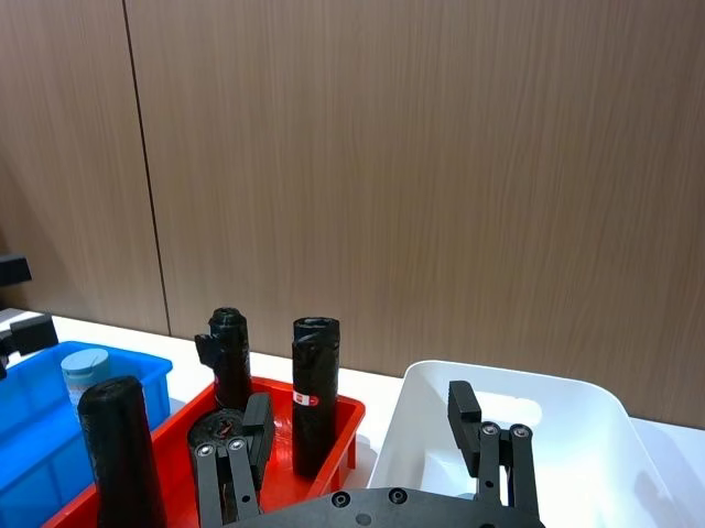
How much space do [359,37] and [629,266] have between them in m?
0.416

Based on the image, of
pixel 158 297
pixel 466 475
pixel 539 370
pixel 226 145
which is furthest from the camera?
pixel 158 297

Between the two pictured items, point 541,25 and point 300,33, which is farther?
point 300,33

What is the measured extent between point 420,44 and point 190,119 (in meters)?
0.336

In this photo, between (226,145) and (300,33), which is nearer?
(300,33)

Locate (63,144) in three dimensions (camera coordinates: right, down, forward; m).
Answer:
(-0.465, -0.195, 0.695)

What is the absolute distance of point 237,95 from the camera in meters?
0.585

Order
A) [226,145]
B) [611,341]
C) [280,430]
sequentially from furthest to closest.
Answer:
[226,145] > [611,341] > [280,430]

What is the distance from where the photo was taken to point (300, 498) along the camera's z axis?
42.2cm

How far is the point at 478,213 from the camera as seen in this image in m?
0.535

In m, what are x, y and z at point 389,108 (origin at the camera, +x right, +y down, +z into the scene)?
(0.047, -0.192, 0.529)

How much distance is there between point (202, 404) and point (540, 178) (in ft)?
1.493

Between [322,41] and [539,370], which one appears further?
[539,370]

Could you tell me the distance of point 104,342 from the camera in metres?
0.723

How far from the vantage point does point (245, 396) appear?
1.525ft

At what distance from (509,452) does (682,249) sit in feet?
1.561

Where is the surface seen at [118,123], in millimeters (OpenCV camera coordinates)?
(-353, -215, 653)

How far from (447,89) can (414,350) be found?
34.7 centimetres

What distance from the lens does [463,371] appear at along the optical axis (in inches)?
17.48

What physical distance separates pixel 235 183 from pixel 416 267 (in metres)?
0.286

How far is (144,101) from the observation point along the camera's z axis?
0.631 metres

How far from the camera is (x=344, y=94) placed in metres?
0.541

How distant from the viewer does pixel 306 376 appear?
0.417 metres
